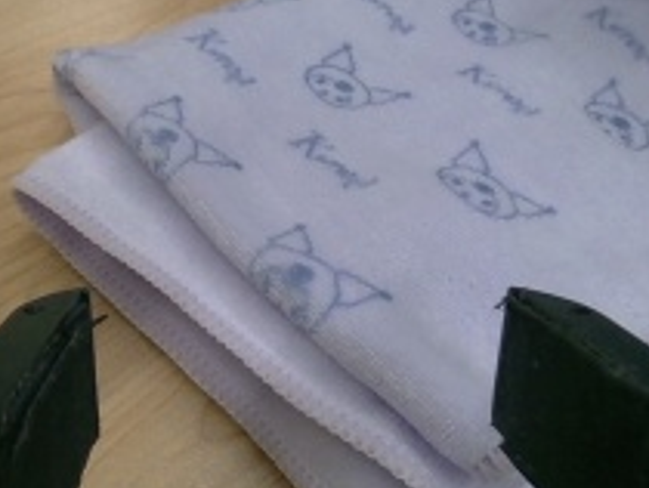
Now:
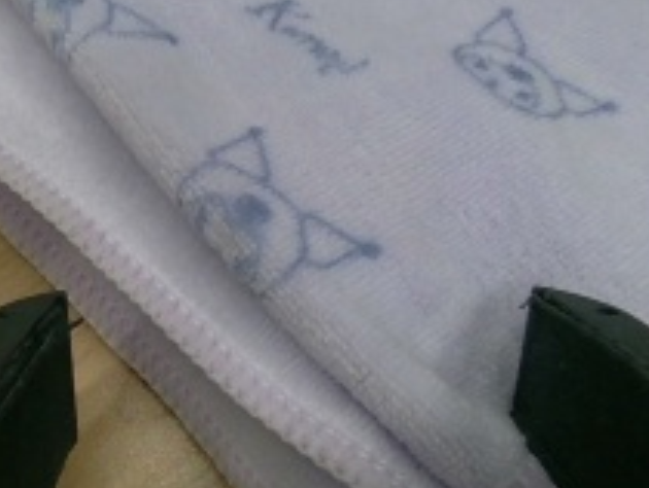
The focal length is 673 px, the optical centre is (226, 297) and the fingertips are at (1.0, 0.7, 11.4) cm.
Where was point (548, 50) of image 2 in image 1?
[506, 171]
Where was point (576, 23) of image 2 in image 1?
[525, 150]
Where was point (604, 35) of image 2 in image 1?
[547, 156]
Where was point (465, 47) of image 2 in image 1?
[445, 169]
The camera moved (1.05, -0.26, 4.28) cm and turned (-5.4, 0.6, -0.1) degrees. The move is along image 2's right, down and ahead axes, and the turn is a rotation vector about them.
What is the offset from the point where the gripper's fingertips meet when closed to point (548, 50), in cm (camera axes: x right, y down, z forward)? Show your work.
Same point in image 1: (506, 171)
Lens distortion: small
With the camera's turn undone = (506, 171) rotated by (5.4, -0.6, 0.1) degrees = (504, 105)
Parallax in y = 105 − 50 = 55 px
Pixels from centre = 105 − 297 = -192 px
Depth = (focal length × move down − pixels from centre × move ahead) ÷ parallax = (673 × (-0.26) − (-192) × 4.28) ÷ 55 = (-174.98 − (-821.76)) ÷ 55 = 646.78 ÷ 55 = 11.8 cm
Right of the camera = (x − centre x) × depth ÷ focal length = (548 − 226) × 11.8 ÷ 673 = 5.6 cm
Down from the camera = (y − centre y) × depth ÷ focal length = (50 − 297) × 11.8 ÷ 673 = -4.3 cm
From the fingertips = (right, down, depth) − fingertips = (5.6, -4.3, 11.8) − (1.0, 0.7, 11.4) = (4.6, -5.0, 0.4) cm
If I closed now, would that point be between the fingertips? no
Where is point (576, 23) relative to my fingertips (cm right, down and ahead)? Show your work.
Same point in image 1: (525, 150)
Lens distortion: small
With the camera's turn undone = (525, 150) rotated by (5.4, -0.6, 0.1) degrees = (524, 83)
Parallax in y = 83 − 23 = 60 px
Pixels from centre = 83 − 297 = -214 px
Depth = (focal length × move down − pixels from centre × move ahead) ÷ parallax = (673 × (-0.26) − (-214) × 4.28) ÷ 60 = (-174.98 − (-915.92)) ÷ 60 = 740.94 ÷ 60 = 12.3 cm
Right of the camera = (x − centre x) × depth ÷ focal length = (576 − 226) × 12.3 ÷ 673 = 6.4 cm
Down from the camera = (y − centre y) × depth ÷ focal length = (23 − 297) × 12.3 ÷ 673 = -5.0 cm
From the fingertips = (right, down, depth) − fingertips = (6.4, -5.0, 12.3) − (1.0, 0.7, 11.4) = (5.4, -5.7, 0.9) cm
If I closed now, would that point be between the fingertips? no
